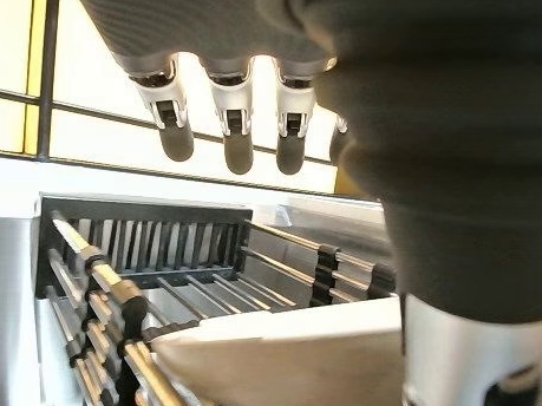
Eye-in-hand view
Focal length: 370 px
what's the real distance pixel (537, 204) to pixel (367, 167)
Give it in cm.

My estimate is 2.4 cm.

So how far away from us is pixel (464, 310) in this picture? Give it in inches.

Around 2.6 in.

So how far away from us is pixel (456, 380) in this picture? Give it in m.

Approximately 0.070 m.

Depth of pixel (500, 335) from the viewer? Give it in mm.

About 65 mm from the camera.

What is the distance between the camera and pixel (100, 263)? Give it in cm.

20.3 cm or so.

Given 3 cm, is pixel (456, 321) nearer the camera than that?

no

